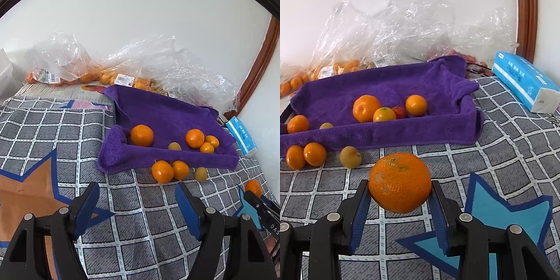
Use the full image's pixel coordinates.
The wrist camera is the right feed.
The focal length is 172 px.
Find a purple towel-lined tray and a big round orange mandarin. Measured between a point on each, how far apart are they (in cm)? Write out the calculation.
Purple towel-lined tray: at (374, 135), depth: about 21.4 cm
Big round orange mandarin: at (400, 183), depth: about 9.8 cm
Gap in the image plane: about 4.5 cm
Depth gap = 21.4 - 9.8 = 11.6 cm
Total distance = sqrt(gap in the image plane^2 + depth gap^2) = sqrt(4.5^2 + 11.6^2) = 12.4 cm
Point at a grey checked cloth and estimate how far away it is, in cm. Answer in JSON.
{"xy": [522, 152], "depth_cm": 18.2}
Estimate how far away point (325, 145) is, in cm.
21.9
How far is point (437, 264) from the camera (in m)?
0.11
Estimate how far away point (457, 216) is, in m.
0.08
